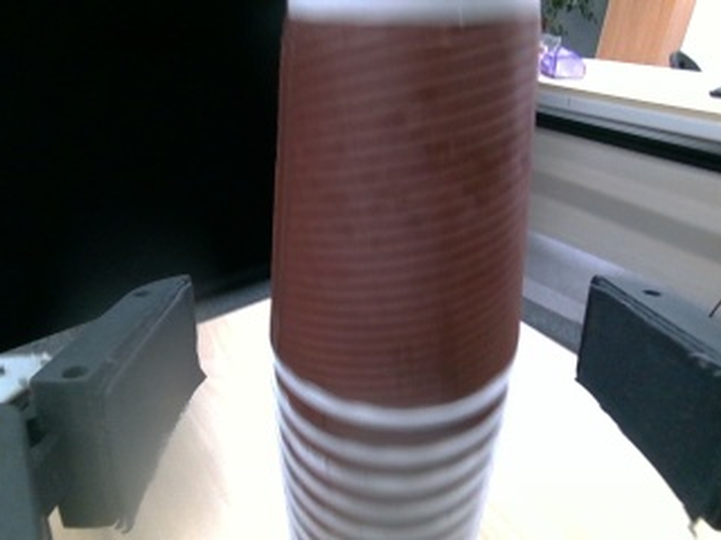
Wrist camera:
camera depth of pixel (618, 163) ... 148 centimetres.
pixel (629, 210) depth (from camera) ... 149 centimetres.
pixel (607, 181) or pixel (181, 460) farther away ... Pixel (607, 181).
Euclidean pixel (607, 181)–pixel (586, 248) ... 23 centimetres.
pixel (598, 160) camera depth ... 152 centimetres.
